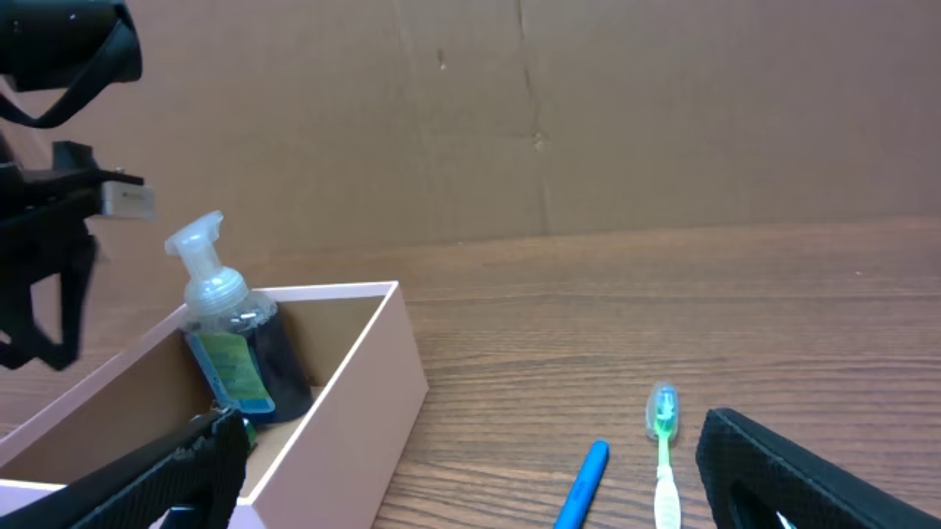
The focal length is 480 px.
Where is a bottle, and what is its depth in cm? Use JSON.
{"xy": [233, 325], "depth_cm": 35.3}
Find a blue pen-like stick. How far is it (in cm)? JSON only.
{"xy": [580, 498], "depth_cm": 26.9}
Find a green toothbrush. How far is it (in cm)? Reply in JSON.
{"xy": [662, 403], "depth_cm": 31.2}
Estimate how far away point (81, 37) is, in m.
0.245
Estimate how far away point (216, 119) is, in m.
0.675
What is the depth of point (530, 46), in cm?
53.3
